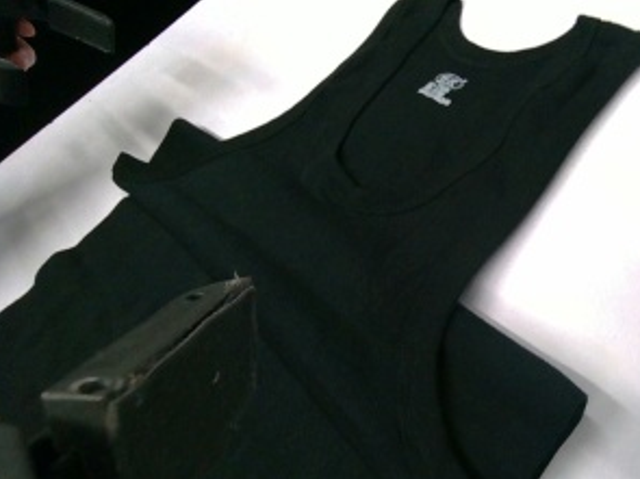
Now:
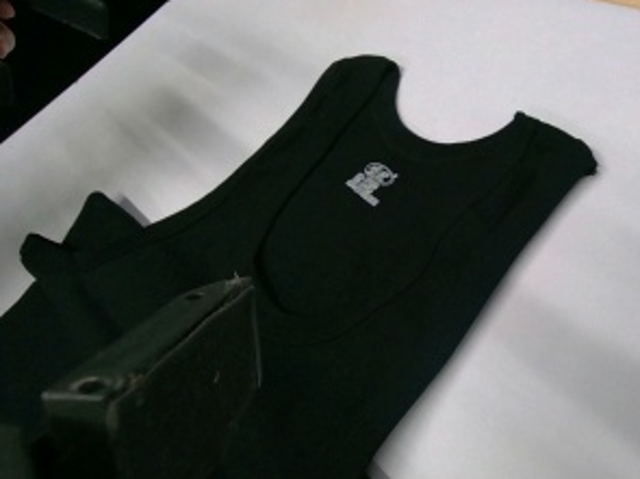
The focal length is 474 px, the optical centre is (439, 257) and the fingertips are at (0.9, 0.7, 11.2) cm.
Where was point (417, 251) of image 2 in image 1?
[491, 134]
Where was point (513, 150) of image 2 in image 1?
[576, 49]
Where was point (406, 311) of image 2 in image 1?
[485, 179]
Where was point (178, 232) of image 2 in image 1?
[262, 141]
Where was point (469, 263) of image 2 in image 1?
[541, 137]
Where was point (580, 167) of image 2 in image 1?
out of view
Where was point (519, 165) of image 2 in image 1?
[581, 60]
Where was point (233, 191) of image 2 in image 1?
[310, 107]
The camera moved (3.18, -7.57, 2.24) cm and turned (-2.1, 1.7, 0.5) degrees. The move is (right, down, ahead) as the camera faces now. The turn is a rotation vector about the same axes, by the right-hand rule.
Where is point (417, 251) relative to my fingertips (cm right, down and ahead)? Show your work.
Same point in image 1: (491, 134)
Lens distortion: small
Without the rotation = (491, 134) rotated by (2.1, -1.7, -0.5) degrees = (476, 115)
Parallax in y = 115 - 251 = -136 px
Pixels from centre = 115 - 257 = -142 px
Depth = (focal length * move down - pixels from centre * move ahead) / parallax = (474 * (-7.57) - (-142) * 2.24) / (-136) = (-3588.18 - (-318.08)) / (-136) = -3270.1 / (-136) = 24.0 cm
Right of the camera = (x - centre x) * depth / focal length = (417 - 439) * 24.0 / 474 = -1.1 cm
Down from the camera = (y - centre y) * depth / focal length = (251 - 257) * 24.0 / 474 = -0.3 cm
From the fingertips = (right, down, depth) - fingertips = (-1.1, -0.3, 24.0) - (0.9, 0.7, 11.2) = (-2.0, -1.0, 12.8) cm
Would the fingertips close on that exact spot? no
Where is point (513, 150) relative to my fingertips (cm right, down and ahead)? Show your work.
Same point in image 1: (576, 49)
Lens distortion: small
Without the rotation = (576, 49) rotated by (2.1, -1.7, -0.5) degrees = (561, 29)
Parallax in y = 29 - 150 = -121 px
Pixels from centre = 29 - 257 = -228 px
Depth = (focal length * move down - pixels from centre * move ahead) / parallax = (474 * (-7.57) - (-228) * 2.24) / (-121) = (-3588.18 - (-510.72)) / (-121) = -3077.46 / (-121) = 25.4 cm
Right of the camera = (x - centre x) * depth / focal length = (513 - 439) * 25.4 / 474 = 4.0 cm
Down from the camera = (y - centre y) * depth / focal length = (150 - 257) * 25.4 / 474 = -5.7 cm
From the fingertips = (right, down, depth) - fingertips = (4.0, -5.7, 25.4) - (0.9, 0.7, 11.2) = (3.1, -6.4, 14.2) cm
Would the fingertips close on that exact spot? no
